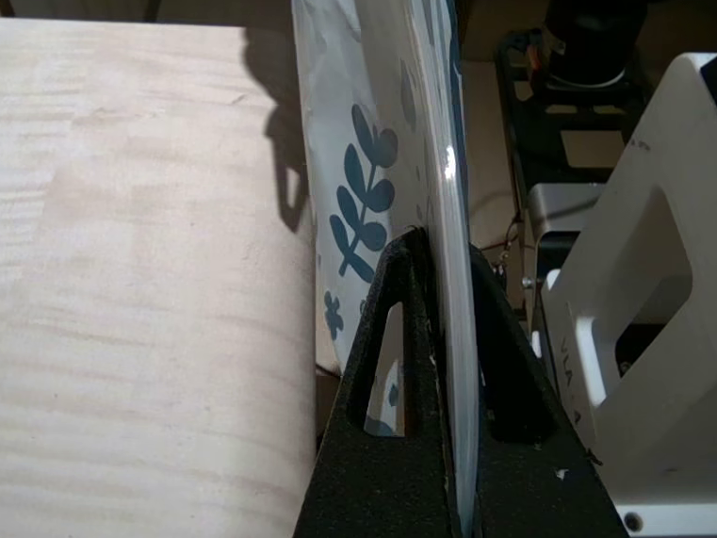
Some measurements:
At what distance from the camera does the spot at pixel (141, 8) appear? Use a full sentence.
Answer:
The camera's distance to the spot at pixel (141, 8) comes out to 1.544 m.
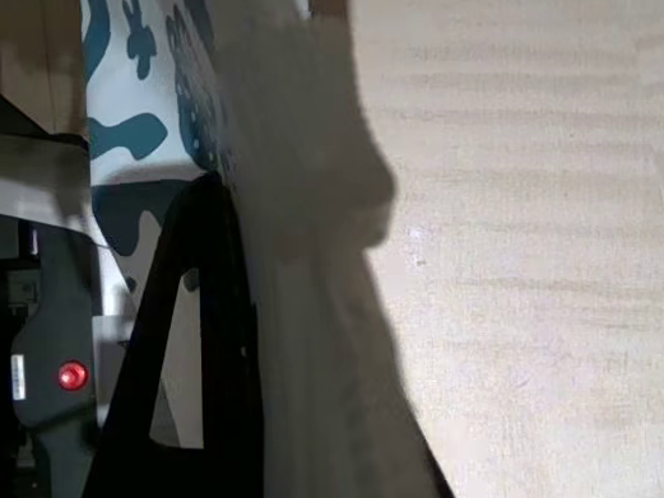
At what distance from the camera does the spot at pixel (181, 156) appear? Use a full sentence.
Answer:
The camera's distance to the spot at pixel (181, 156) comes out to 0.125 m.
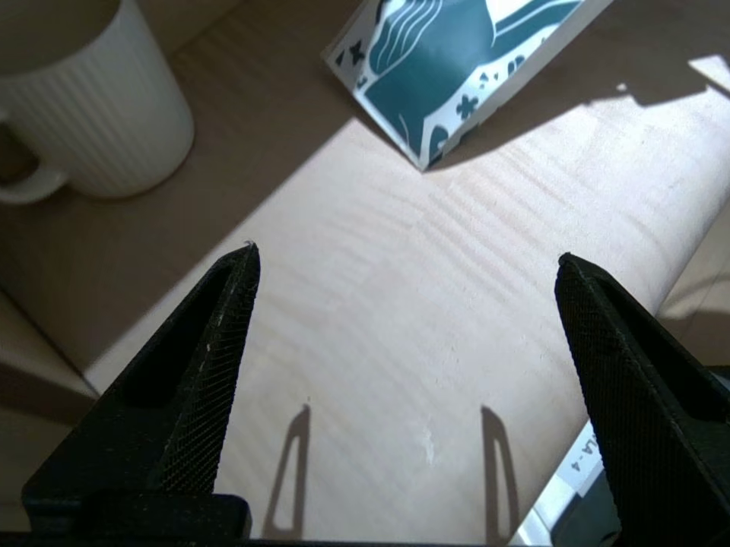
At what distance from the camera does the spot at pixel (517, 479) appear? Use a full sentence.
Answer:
The camera's distance to the spot at pixel (517, 479) comes out to 0.222 m.
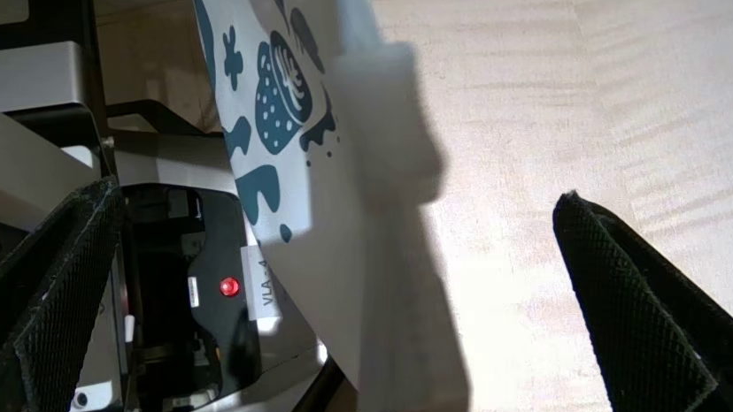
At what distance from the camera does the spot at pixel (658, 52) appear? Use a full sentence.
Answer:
The camera's distance to the spot at pixel (658, 52) comes out to 0.302 m.
